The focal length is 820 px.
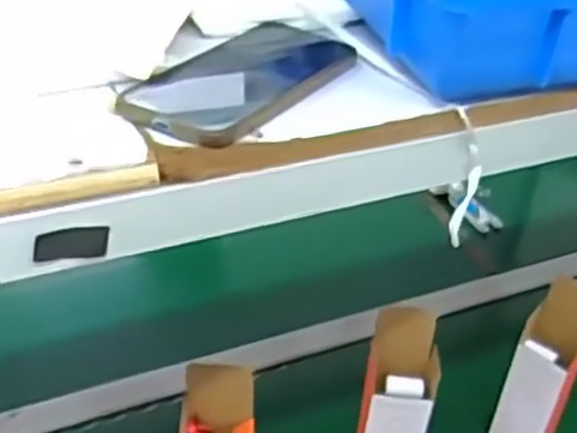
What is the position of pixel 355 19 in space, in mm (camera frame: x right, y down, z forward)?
(49, -140, 601)

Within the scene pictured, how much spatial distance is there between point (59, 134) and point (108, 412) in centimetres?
60.6

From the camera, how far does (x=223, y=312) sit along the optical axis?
1.33 m

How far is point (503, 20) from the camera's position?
0.49 metres

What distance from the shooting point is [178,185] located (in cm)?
46.4

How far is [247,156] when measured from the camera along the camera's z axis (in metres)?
0.47

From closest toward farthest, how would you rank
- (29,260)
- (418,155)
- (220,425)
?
(29,260)
(418,155)
(220,425)

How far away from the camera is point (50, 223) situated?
0.44m

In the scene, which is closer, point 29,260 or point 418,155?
point 29,260

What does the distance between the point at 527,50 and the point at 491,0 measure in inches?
1.82

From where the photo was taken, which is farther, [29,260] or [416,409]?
[416,409]

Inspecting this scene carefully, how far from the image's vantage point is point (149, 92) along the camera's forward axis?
0.48 m

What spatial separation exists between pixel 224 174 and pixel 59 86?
0.12 m

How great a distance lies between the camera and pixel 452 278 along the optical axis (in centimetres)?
134.2

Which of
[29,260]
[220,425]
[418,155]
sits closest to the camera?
[29,260]

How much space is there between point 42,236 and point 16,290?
102.7 cm

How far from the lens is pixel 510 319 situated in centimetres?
96.3

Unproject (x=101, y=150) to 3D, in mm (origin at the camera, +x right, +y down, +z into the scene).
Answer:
(-98, -34, 457)

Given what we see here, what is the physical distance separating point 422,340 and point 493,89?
38.2cm

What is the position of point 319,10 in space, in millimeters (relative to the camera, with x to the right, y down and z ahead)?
(24, -145, 599)

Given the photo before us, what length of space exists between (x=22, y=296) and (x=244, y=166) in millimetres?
1050

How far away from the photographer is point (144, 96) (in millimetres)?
483
